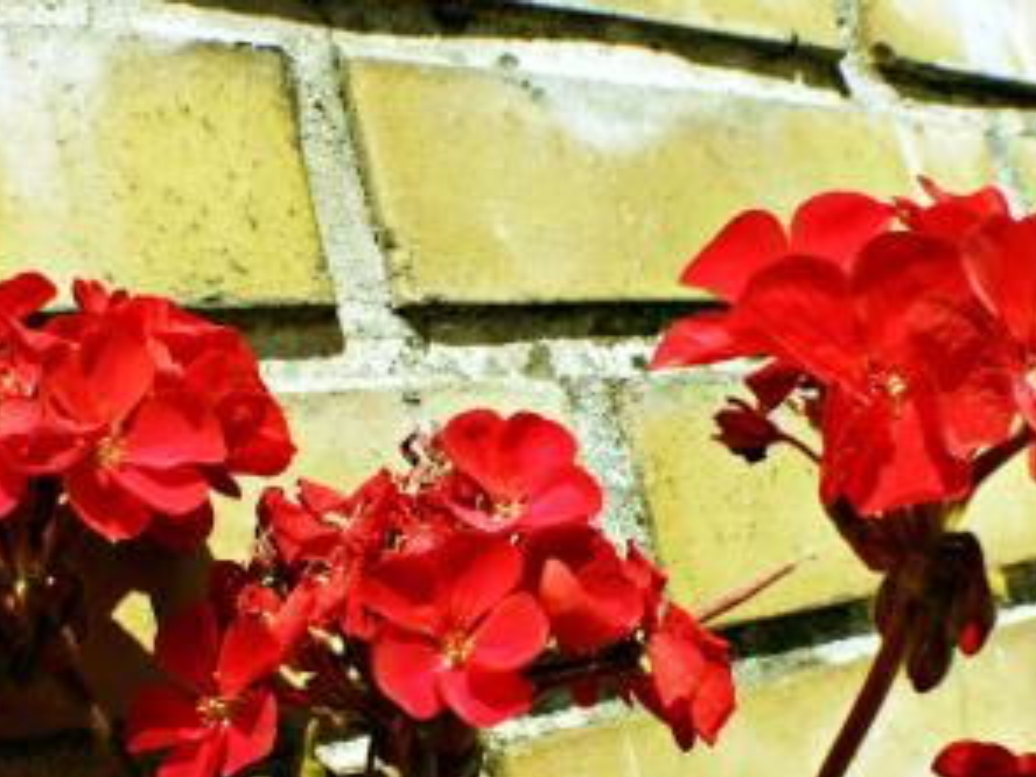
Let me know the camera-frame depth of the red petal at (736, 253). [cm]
51.7 centimetres
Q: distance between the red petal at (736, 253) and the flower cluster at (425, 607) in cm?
9.6 centimetres
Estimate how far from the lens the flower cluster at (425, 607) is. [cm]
48.6 centimetres
